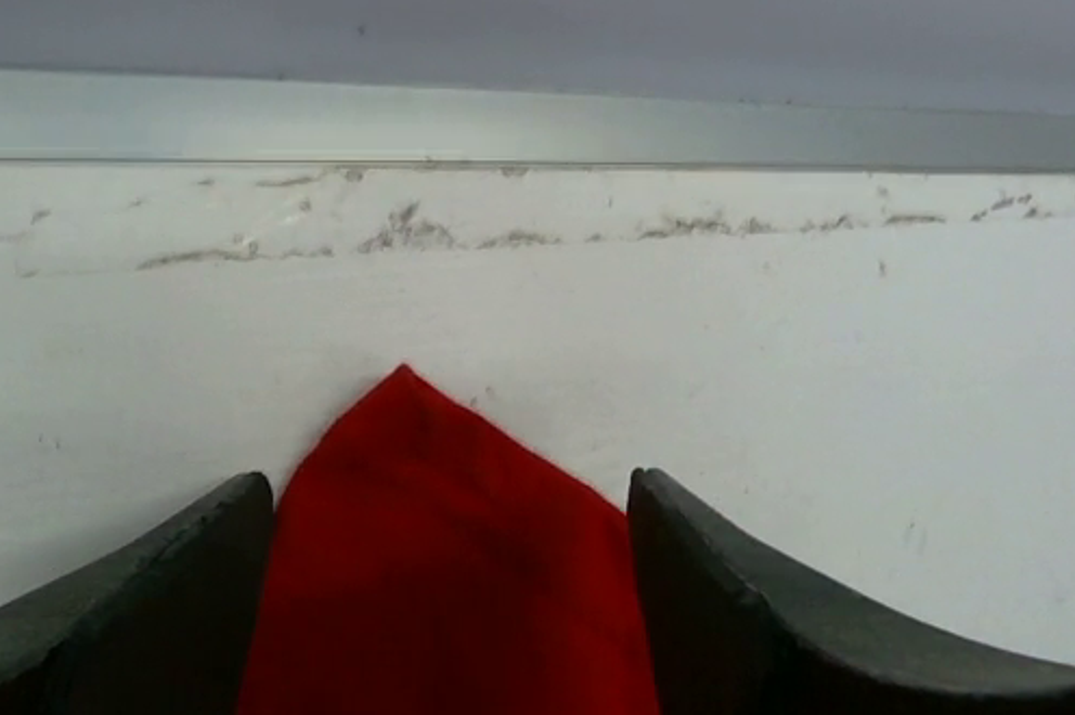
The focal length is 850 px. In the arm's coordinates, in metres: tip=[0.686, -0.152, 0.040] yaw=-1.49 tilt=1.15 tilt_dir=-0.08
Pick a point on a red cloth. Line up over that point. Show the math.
Red cloth: pixel (449, 690)
Going straight down, the gripper lands at: (427, 492)
Offset right in the image ≈ 0.005 m
Offset up in the image ≈ -0.035 m
Image right, in the arm's axes = (cos(yaw), sin(yaw)) = (cos(-1.49), sin(-1.49)) = (0.081, -0.997)
Image up, in the arm's axes = (-sin(yaw), cos(yaw)) = (0.997, 0.081)
Move = offset right × image right + offset up × image up = 0.005 × (0.081, -0.997) + (-0.035) × (0.997, 0.081) = (-0.034, -0.008) m
Goal = tip + move = (0.686, -0.152) + (-0.034, -0.008) = (0.652, -0.160) m
Distance to move = √((-0.034)² + (-0.008)²) = 0.035 m
Lined up before moving (within 0.02 m)? 0.035 ≥ 0.02, so no
